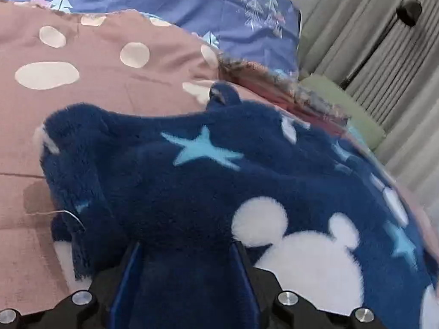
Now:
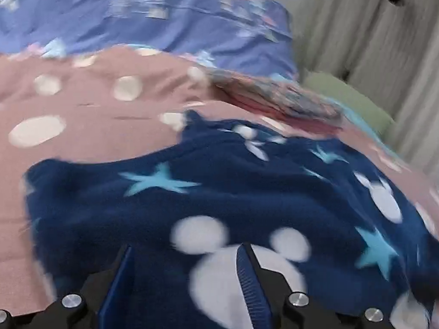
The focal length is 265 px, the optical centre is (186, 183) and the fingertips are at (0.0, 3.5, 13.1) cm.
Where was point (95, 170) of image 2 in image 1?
[130, 124]
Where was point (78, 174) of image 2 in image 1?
[112, 126]
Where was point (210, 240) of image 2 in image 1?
[273, 227]
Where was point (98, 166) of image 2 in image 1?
[132, 119]
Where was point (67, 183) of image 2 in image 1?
[100, 135]
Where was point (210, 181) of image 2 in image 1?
[252, 156]
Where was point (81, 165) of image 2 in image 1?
[114, 114]
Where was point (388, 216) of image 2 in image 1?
[398, 218]
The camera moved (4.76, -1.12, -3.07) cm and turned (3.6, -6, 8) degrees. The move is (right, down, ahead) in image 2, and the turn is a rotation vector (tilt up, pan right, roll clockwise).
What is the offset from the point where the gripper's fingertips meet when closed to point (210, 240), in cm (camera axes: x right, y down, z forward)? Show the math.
In image 1: (273, 227)
Lens distortion: small
With the camera's turn undone = (273, 227) rotated by (-3.6, 6, -8) degrees = (313, 231)
Shift in x = 313 - 210 = 103 px
Pixels from centre = 313 - 186 = 127 px
Depth = (focal length * move right - pixels from centre * move ahead) / shift = (265 * 4.76 - 127 * (-3.07)) / 103 = (1261.4 - (-389.89)) / 103 = 1651.29 / 103 = 16.0 cm
Right of the camera = (x - centre x) * depth / focal length = (210 - 186) * 16.0 / 265 = 1.4 cm
Down from the camera = (y - centre y) * depth / focal length = (240 - 183) * 16.0 / 265 = 3.4 cm
Offset = (right, down, depth) - fingertips = (1.4, 3.4, 16.0) - (0.0, 3.5, 13.1) = (1.4, -0.1, 2.9) cm
Between the fingers? no
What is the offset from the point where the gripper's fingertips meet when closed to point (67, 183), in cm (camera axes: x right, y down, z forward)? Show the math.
In image 1: (100, 135)
Lens distortion: too large to triangulate
Estimated depth ≈ 16.2 cm
Right of the camera ≈ -7.8 cm
Down from the camera ≈ 0.0 cm
Offset = (right, down, depth) - fingertips = (-7.8, 0.0, 16.2) - (0.0, 3.5, 13.1) = (-7.8, -3.5, 3.1) cm
Between the fingers? no
